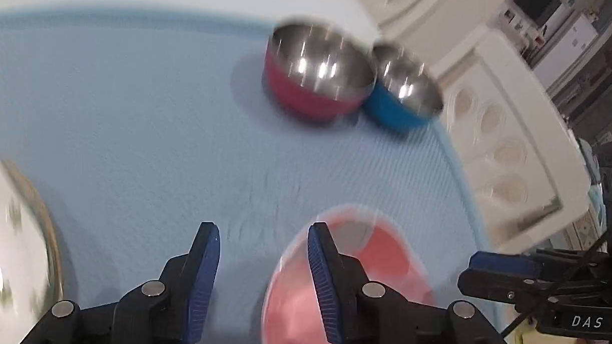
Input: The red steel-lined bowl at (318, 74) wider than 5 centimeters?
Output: Yes.
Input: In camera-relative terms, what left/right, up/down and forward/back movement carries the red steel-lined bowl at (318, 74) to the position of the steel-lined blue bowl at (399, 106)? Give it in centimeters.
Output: Right by 8.6 centimeters / down by 3.5 centimeters / back by 2.0 centimeters.
